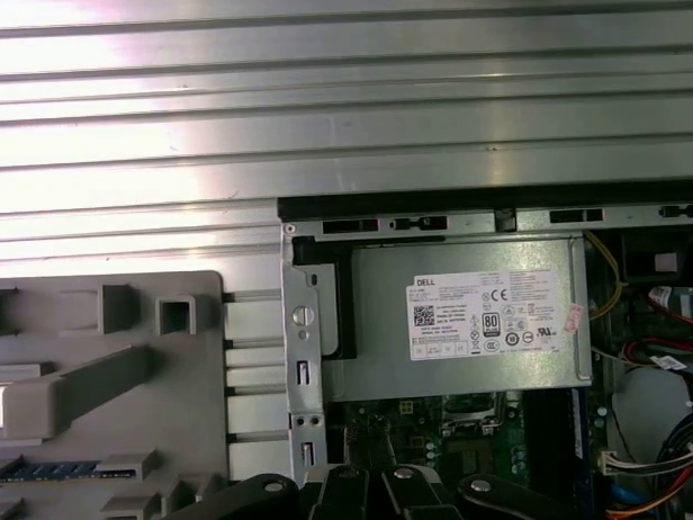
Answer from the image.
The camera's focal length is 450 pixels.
Guess how far the spot at <21, 453> is from the lens.
=> Roughly 14.1 in from the viewpoint.
Let me know whether the spot at <505, 508> is farther from the camera than 9 in.
=> no
From the camera's point of view, is the spot at <239, 73> more than 10 in away?
=> yes
distance from camera to the spot at <435, 346>?
=> Its depth is about 8.8 in.
How far is the spot at <291, 101> located from the spot at <435, 346>?
=> Roughly 10.3 in.
How far back from the lens is the spot at <291, 101>?
=> I'd estimate 15.3 in.
How far does the spot at <302, 213> lie from the point of view of this shot?
=> Looks like 8.4 in.
